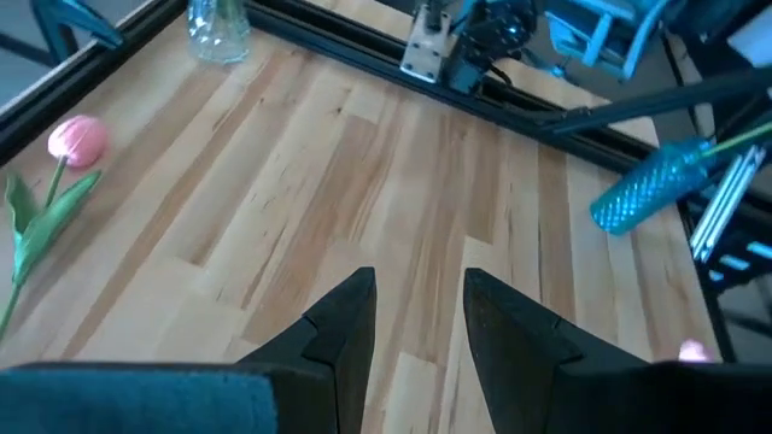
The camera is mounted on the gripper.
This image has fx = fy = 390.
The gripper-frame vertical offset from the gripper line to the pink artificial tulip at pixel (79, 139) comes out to 0.3 in up.
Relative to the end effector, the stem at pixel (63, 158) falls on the left.
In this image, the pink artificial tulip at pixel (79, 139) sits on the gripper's left.
